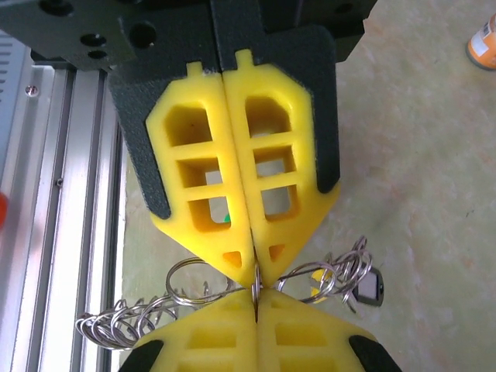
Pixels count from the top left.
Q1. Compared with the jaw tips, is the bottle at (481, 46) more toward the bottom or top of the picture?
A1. top

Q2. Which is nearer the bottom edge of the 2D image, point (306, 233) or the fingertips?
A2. the fingertips

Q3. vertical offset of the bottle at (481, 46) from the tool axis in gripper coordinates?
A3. up: 7.4 cm

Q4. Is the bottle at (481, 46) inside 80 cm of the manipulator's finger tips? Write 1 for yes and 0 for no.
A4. 1

